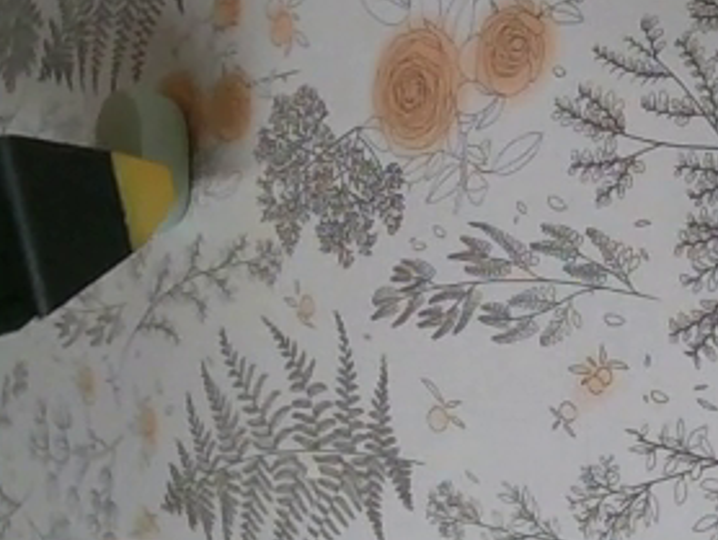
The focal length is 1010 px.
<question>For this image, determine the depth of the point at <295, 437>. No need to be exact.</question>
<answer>15 inches</answer>
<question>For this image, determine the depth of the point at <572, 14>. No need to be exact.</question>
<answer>11 inches</answer>
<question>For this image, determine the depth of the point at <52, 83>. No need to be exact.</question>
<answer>21 inches</answer>
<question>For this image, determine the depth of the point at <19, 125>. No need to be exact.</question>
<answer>22 inches</answer>
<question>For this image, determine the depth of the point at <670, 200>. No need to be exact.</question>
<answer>10 inches</answer>
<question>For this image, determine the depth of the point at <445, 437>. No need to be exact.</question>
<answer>12 inches</answer>
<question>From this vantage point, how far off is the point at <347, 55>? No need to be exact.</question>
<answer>14 inches</answer>
